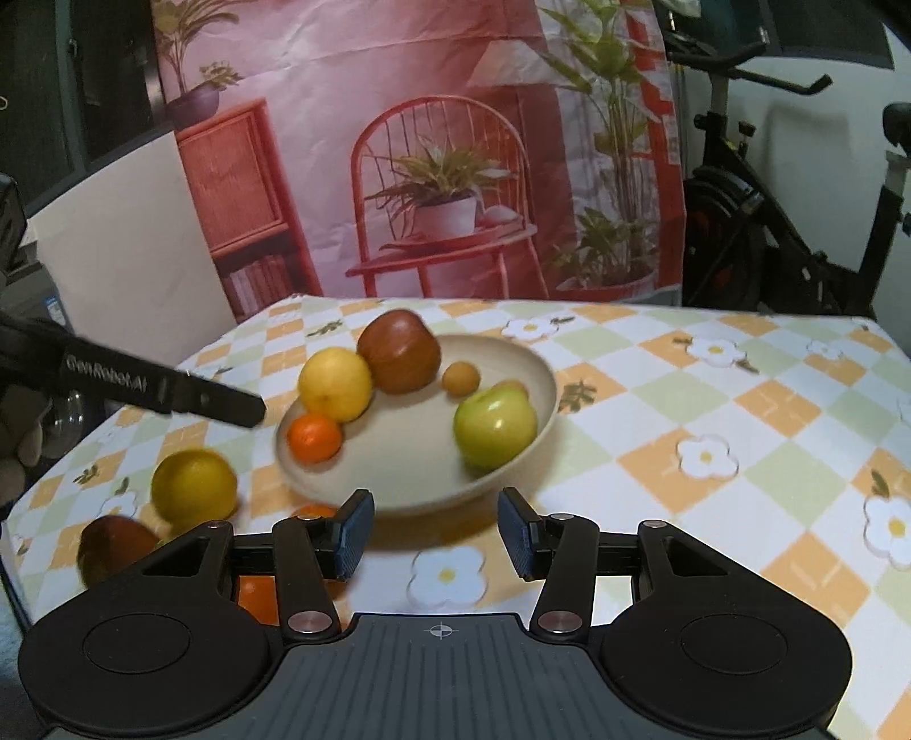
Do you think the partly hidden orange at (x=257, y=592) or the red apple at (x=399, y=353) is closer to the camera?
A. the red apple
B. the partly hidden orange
B. the partly hidden orange
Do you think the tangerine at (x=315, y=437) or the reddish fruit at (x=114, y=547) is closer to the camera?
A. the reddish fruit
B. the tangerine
A. the reddish fruit
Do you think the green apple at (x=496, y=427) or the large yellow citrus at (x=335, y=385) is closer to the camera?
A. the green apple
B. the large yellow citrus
A. the green apple
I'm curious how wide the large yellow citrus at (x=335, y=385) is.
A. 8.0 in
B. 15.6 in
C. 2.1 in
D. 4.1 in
C. 2.1 in
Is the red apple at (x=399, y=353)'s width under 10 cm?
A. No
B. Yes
B. Yes
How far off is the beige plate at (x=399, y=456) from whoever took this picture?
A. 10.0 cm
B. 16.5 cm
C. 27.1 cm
C. 27.1 cm
